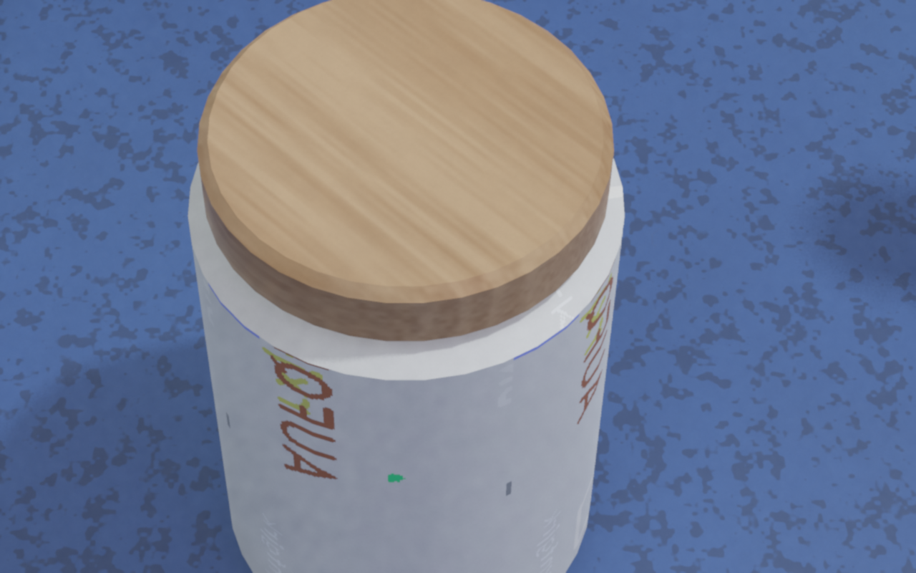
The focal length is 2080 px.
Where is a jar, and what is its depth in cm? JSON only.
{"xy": [407, 289], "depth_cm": 34.9}
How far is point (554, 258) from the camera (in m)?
0.357
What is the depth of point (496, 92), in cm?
37.6
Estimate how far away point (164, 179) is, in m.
0.528
